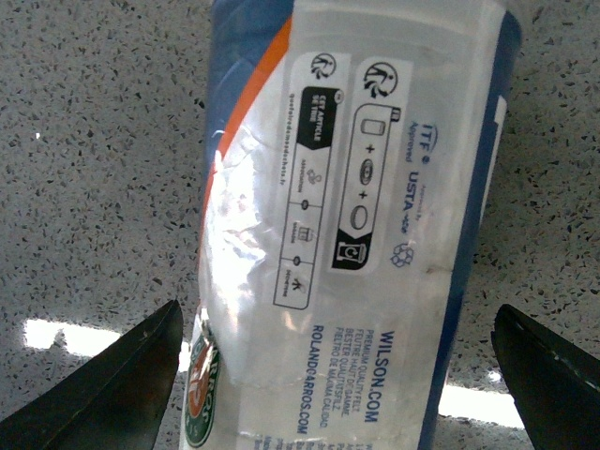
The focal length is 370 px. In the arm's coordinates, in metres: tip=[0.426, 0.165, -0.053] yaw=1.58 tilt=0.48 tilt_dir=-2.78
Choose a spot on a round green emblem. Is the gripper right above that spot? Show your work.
Round green emblem: pixel (197, 412)
Where the gripper would land: (329, 313)
Offset right in the picture ≈ -0.028 m
Offset up in the picture ≈ -0.019 m
Picture right, in the arm's axes = (cos(yaw), sin(yaw)) = (cos(1.58), sin(1.58)) = (-0.009, 1.000)
Picture up, in the arm's axes = (-sin(yaw), cos(yaw)) = (-1.000, -0.009)
Move = offset right × picture right + offset up × picture up = -0.028 × (-0.009, 1.000) + (-0.019) × (-1.000, -0.009) = (0.019, -0.028) m
Target = tip + move = (0.426, 0.165) + (0.019, -0.028) = (0.445, 0.137) m
Distance to move = √(0.019² + (-0.028)²) = 0.034 m
Lined up (within 0.02 m)? 0.034 ≥ 0.02, so no
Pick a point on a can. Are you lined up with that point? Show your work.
Can: pixel (357, 234)
Where the gripper would land: (329, 313)
Offset right in the picture ≈ 0.007 m
Offset up in the picture ≈ 0.024 m
Picture right, in the arm's axes = (cos(yaw), sin(yaw)) = (cos(1.58), sin(1.58)) = (-0.009, 1.000)
Picture up, in the arm's axes = (-sin(yaw), cos(yaw)) = (-1.000, -0.009)
Move = offset right × picture right + offset up × picture up = 0.007 × (-0.009, 1.000) + 0.024 × (-1.000, -0.009) = (-0.024, 0.007) m
Target = tip + move = (0.426, 0.165) + (-0.024, 0.007) = (0.402, 0.172) m
Distance to move = √((-0.024)² + 0.007²) = 0.025 m
Lined up (within 0.02 m)? 0.025 ≥ 0.02, so no
